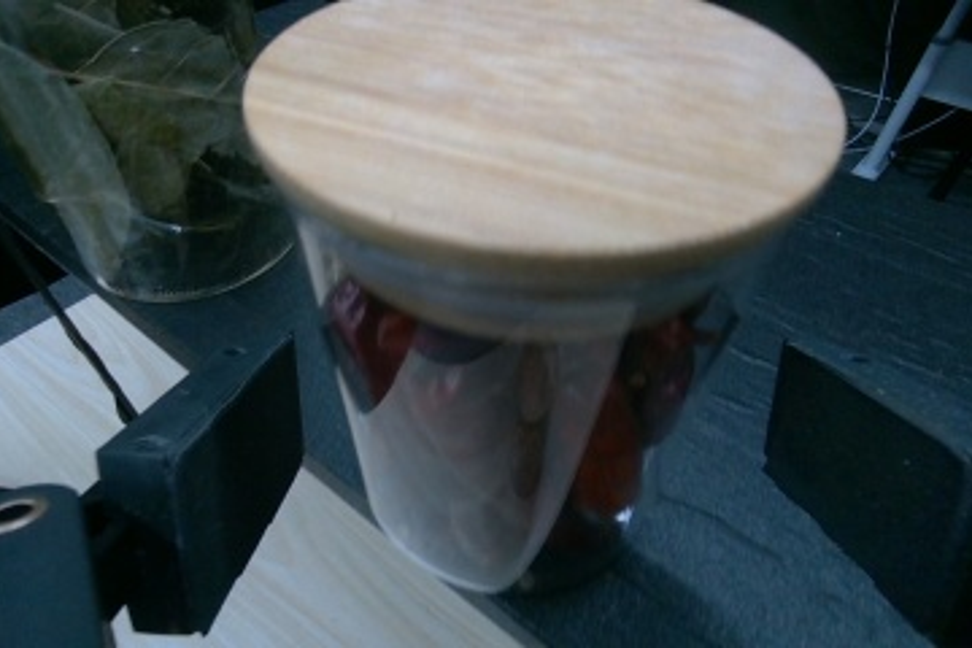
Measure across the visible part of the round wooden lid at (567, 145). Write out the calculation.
True size: about 5.8 cm
Opposite edges: (257, 145), (841, 145)
Size in the image = 841 - 257 = 584 px
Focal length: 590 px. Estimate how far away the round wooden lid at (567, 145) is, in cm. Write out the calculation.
Distance = focal length * true size / size in the image = 590 * 5.8 / 584 = 5.9 cm
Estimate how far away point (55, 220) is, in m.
0.19
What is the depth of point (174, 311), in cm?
16.2
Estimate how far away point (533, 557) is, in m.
0.10
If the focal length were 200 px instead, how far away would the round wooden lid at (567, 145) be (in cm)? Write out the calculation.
Distance = focal length * true size / size in the image = 200 * 5.8 / 584 = 2.0 cm
